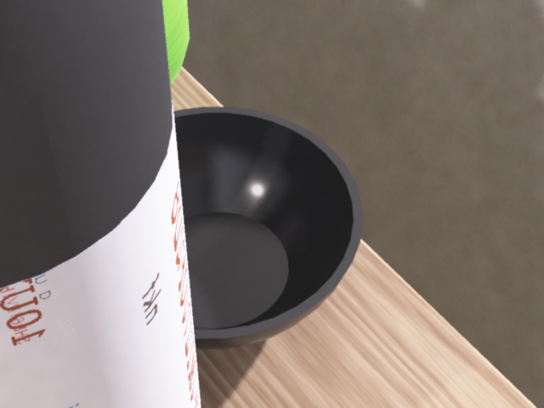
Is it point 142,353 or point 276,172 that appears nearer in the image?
point 142,353

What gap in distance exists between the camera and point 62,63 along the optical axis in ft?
0.468

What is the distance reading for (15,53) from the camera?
138 millimetres

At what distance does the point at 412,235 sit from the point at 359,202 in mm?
623

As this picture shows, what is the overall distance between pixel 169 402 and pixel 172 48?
0.555 ft

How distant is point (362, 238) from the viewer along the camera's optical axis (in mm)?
1027

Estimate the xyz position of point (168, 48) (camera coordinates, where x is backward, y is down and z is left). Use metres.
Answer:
(-0.364, -0.054, 0.036)

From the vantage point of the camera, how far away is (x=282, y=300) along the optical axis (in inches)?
13.35

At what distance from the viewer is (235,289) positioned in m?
0.344

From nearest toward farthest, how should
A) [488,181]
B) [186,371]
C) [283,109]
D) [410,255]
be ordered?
[186,371]
[488,181]
[410,255]
[283,109]

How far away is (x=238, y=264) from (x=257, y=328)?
2.11 inches

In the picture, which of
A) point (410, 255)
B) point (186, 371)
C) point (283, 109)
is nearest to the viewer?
point (186, 371)

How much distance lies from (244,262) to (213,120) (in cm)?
5.0

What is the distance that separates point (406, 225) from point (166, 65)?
783mm

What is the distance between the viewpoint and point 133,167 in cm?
16.9

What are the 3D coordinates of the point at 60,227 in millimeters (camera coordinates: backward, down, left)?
(-162, 4, 33)

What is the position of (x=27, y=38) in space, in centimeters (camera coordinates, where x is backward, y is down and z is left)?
(-13.8, -2.2, 3.2)

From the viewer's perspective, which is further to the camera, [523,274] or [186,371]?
[523,274]

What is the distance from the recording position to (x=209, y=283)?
0.345 meters

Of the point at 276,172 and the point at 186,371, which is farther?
the point at 276,172

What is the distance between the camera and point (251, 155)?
36.2 cm

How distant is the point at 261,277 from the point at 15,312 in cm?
18.1

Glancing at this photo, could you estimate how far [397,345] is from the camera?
0.335 meters
